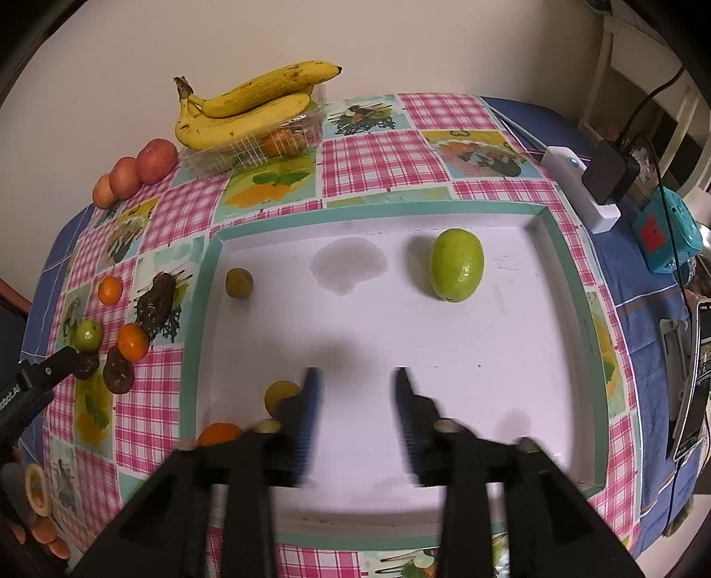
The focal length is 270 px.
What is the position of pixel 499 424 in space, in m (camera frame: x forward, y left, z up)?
(0.149, -0.096, -0.078)

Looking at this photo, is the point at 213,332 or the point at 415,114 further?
the point at 415,114

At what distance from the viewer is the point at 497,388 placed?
0.159 metres

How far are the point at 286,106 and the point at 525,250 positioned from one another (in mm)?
284

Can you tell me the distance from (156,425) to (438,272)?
0.262m

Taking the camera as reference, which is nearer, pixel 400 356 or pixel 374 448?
pixel 374 448

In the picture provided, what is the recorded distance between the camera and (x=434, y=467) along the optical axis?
6.1 centimetres

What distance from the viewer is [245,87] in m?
0.225

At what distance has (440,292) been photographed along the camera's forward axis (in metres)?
0.172

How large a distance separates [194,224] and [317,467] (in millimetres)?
267

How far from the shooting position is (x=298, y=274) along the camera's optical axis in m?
0.211

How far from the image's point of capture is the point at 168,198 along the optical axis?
0.297 m

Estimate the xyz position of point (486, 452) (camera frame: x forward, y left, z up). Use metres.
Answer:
(0.064, -0.038, -0.042)

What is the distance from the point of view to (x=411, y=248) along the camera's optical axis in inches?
8.17

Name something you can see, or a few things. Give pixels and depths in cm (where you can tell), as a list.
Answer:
- orange fruit (218, 434): 14.2 cm
- black adapter (609, 171)
- white box (578, 187)
- small brownish fruit (239, 282): 19.3 cm
- large green fruit (457, 265): 16.0 cm
- small yellowish fruit (278, 396)

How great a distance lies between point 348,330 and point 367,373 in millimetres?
33

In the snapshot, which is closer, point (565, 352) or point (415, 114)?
point (565, 352)

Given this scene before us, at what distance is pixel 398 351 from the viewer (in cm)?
17.8
